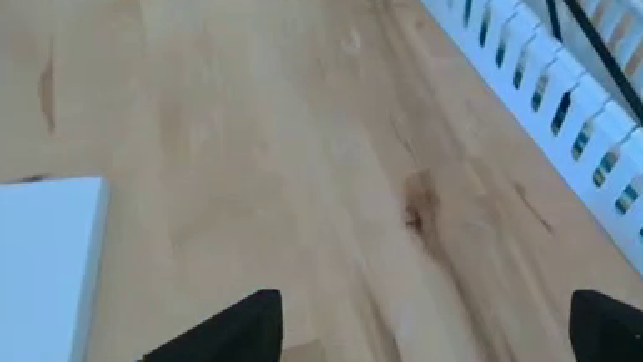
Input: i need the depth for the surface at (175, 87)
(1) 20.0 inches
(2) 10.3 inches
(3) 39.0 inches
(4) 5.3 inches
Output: 2
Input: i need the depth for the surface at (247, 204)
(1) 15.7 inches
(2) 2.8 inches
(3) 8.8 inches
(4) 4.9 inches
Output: 3
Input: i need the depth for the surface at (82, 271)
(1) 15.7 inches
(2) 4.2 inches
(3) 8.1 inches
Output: 3
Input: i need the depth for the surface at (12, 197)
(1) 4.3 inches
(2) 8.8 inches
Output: 2
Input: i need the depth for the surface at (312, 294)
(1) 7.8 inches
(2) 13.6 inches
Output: 1
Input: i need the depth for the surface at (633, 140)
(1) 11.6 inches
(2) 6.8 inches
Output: 2
